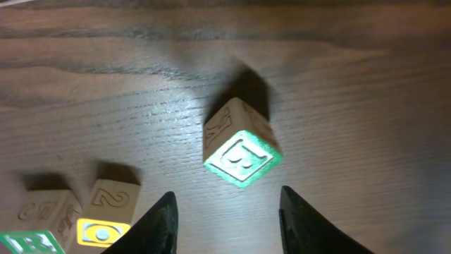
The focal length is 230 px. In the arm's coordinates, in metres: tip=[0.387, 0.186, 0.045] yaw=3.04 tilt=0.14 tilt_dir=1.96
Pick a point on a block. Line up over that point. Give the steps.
Block: at (242, 149)
Where the gripper would land: (220, 172)
Gap right in the image ≈ 0.010 m
Gap up in the image ≈ 0.015 m
Image right, in the arm's axes = (cos(yaw), sin(yaw)) = (cos(3.04), sin(3.04)) = (-0.995, 0.101)
Image up, in the arm's axes = (-sin(yaw), cos(yaw)) = (-0.101, -0.995)
Move = gap right × image right + gap up × image up = 0.010 × (-0.995, 0.101) + 0.015 × (-0.101, -0.995) = (-0.011, -0.014) m
Target = tip + move = (0.387, 0.186) + (-0.011, -0.014) = (0.376, 0.172) m
Distance to move = √((-0.011)² + (-0.014)²) = 0.018 m
Lined up to begin with (within 0.02 m)? 0.018 < 0.02, so yes
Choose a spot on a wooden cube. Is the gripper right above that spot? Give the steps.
Wooden cube: at (39, 233)
Where the gripper would land: (220, 172)
Gap right in the image ≈ -0.108 m
Gap up in the image ≈ -0.046 m
Image right, in the arm's axes = (cos(yaw), sin(yaw)) = (cos(3.04), sin(3.04)) = (-0.995, 0.101)
Image up, in the arm's axes = (-sin(yaw), cos(yaw)) = (-0.101, -0.995)
Move = gap right × image right + gap up × image up = -0.108 × (-0.995, 0.101) + (-0.046) × (-0.101, -0.995) = (0.112, 0.035) m
Target = tip + move = (0.387, 0.186) + (0.112, 0.035) = (0.499, 0.221) m
Distance to move = √(0.112² + 0.035²) = 0.117 m
Lined up (within 0.02 m)? 0.117 ≥ 0.02, so no
